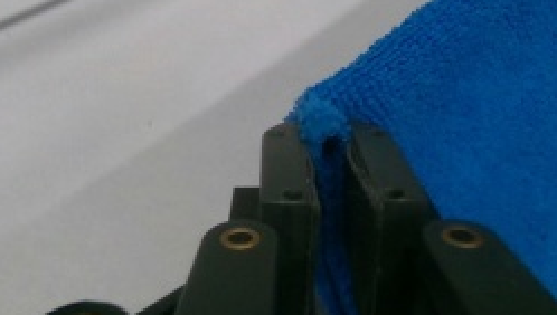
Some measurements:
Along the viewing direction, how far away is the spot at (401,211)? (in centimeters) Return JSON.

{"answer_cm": 7.4}

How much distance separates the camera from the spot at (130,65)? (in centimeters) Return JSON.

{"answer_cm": 15.0}

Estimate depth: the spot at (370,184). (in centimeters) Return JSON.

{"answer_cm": 8.0}

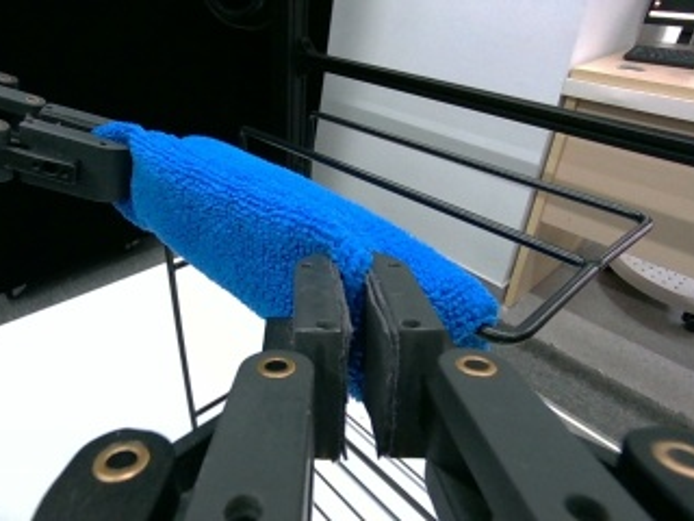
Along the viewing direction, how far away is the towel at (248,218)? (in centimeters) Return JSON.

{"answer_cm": 11.5}

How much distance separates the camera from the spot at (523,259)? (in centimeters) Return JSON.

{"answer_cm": 147.8}

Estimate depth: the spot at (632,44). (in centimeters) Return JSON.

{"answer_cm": 147.3}

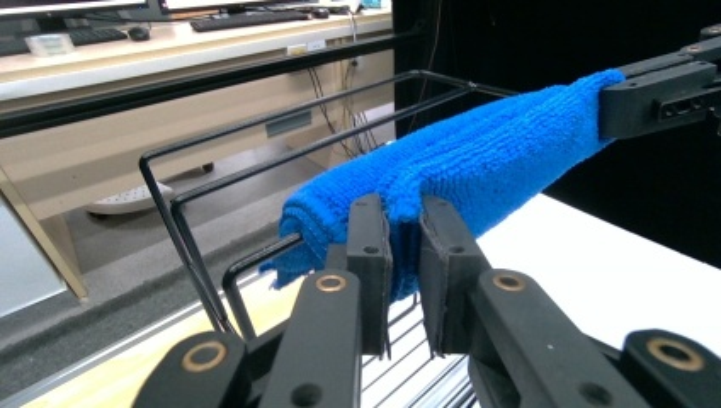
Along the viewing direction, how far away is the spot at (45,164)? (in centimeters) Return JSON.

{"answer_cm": 106.8}

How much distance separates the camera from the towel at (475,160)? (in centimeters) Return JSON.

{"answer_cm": 11.9}

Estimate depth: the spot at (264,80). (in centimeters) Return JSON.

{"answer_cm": 137.0}

